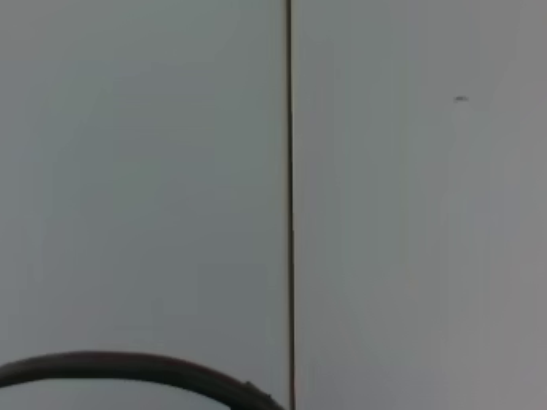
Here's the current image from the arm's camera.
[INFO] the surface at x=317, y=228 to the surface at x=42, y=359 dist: 15 cm
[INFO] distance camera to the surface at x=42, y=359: 47 cm
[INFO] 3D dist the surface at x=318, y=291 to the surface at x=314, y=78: 10 cm
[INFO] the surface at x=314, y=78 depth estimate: 44 cm
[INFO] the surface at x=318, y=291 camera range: 45 cm
